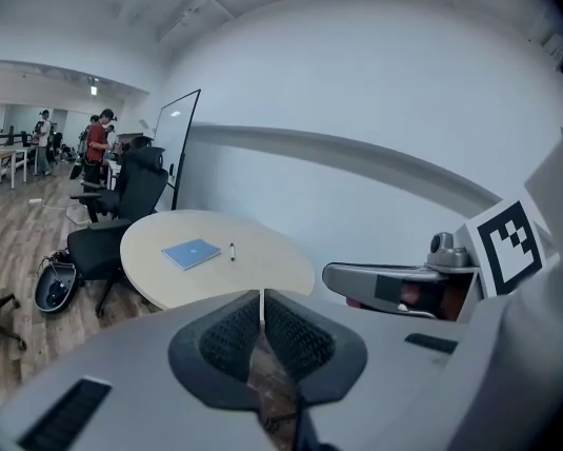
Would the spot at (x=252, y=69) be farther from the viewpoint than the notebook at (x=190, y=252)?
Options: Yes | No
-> Yes
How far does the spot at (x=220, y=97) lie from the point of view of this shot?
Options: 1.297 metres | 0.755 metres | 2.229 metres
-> 1.297 metres
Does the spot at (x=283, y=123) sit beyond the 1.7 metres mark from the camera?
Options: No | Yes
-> No
